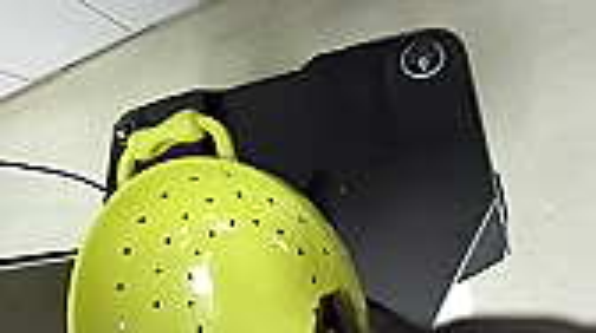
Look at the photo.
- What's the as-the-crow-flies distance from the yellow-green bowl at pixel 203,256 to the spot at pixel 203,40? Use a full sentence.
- The estimated distance from the spot at pixel 203,40 to the yellow-green bowl at pixel 203,256 is 89.3 cm.
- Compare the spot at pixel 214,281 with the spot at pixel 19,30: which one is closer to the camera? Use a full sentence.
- Measured from the camera, the closer of the spot at pixel 214,281 and the spot at pixel 19,30 is the spot at pixel 214,281.
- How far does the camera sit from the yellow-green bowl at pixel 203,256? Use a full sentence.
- From the lens, the yellow-green bowl at pixel 203,256 is about 16.4 cm away.
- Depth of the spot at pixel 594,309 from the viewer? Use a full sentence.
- The range from the camera to the spot at pixel 594,309 is 54.1 cm.
